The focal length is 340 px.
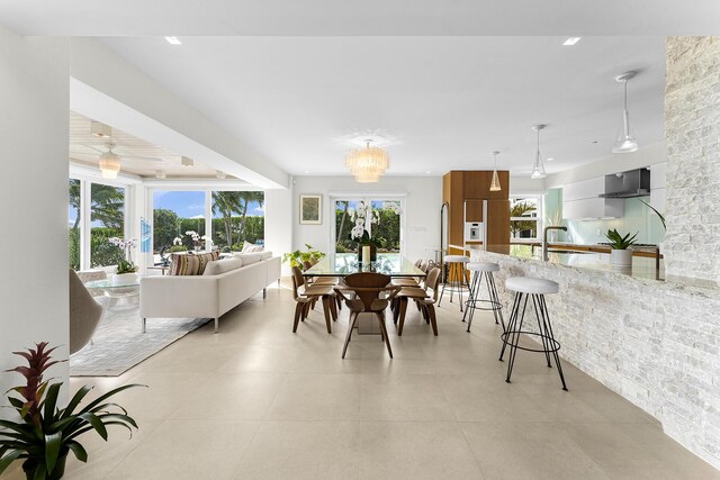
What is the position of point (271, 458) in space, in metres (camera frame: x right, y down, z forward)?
(-0.46, 1.12, 1.77)

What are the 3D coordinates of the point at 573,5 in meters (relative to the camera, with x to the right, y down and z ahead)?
(0.90, -0.99, 1.45)

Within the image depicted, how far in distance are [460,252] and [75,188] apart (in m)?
7.95

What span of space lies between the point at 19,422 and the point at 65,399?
28 cm

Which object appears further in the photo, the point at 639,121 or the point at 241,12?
the point at 639,121

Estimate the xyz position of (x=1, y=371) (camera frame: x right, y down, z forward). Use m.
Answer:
(-1.69, 0.62, 1.62)

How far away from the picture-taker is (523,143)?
17.0ft

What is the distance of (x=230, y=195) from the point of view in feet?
27.8

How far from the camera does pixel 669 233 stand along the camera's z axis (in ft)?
6.86

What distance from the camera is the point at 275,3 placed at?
148 cm

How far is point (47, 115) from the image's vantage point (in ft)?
6.20

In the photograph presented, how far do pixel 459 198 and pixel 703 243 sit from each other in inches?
219

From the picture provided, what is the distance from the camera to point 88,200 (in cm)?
709

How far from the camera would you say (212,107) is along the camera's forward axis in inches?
148

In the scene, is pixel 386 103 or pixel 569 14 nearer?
pixel 569 14

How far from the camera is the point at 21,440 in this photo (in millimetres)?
1535

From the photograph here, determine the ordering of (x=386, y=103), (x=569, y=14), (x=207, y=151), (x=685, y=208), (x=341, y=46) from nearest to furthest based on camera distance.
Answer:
(x=569, y=14), (x=685, y=208), (x=341, y=46), (x=386, y=103), (x=207, y=151)

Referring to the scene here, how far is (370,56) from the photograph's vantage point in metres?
2.64

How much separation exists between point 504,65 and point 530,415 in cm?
259

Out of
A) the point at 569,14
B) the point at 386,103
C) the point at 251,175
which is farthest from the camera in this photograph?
the point at 251,175

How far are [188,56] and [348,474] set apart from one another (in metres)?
3.04

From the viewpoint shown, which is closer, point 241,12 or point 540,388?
point 241,12

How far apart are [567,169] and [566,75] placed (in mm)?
5098
